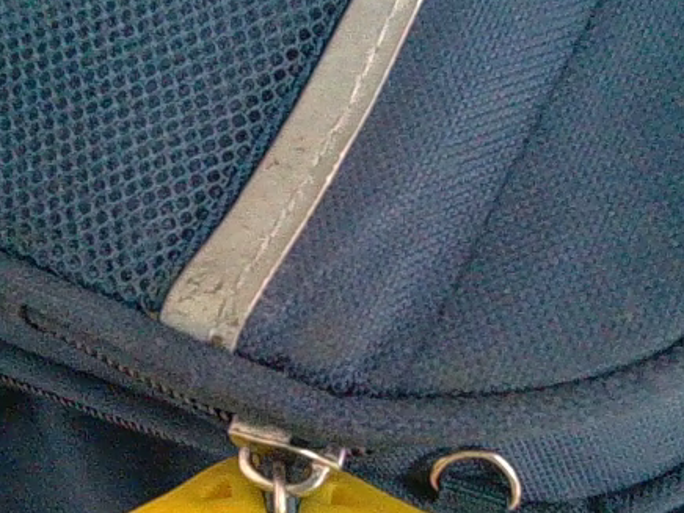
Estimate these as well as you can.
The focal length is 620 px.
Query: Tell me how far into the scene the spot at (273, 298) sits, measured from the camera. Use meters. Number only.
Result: 0.081
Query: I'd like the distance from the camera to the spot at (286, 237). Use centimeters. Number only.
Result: 8.3
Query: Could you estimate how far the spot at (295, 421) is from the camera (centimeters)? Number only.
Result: 7.7
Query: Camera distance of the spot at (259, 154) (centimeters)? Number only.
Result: 8.7
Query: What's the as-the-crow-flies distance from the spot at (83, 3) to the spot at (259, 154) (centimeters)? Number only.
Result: 3.7
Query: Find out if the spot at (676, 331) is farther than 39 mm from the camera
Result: Yep
